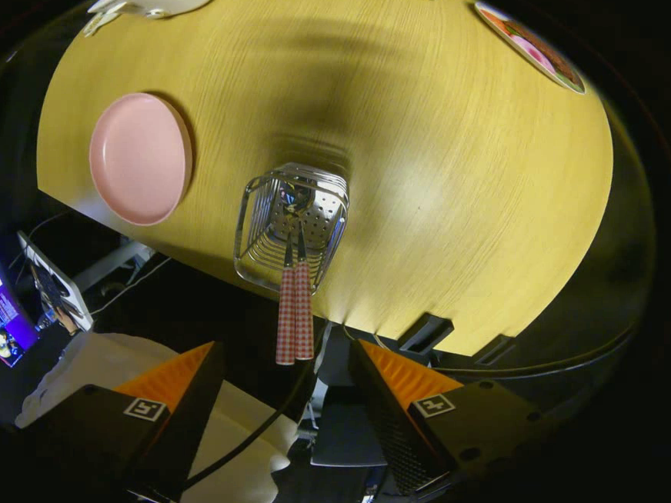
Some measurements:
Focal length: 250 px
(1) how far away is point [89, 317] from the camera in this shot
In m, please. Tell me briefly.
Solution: Depth: 0.543 m.
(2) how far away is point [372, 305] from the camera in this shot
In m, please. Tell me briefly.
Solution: Depth: 0.334 m.
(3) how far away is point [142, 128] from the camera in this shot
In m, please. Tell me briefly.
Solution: Depth: 0.222 m.
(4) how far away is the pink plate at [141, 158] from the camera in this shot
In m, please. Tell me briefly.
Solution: Depth: 0.246 m.
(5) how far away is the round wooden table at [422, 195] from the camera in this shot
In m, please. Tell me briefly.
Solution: Depth: 0.257 m.
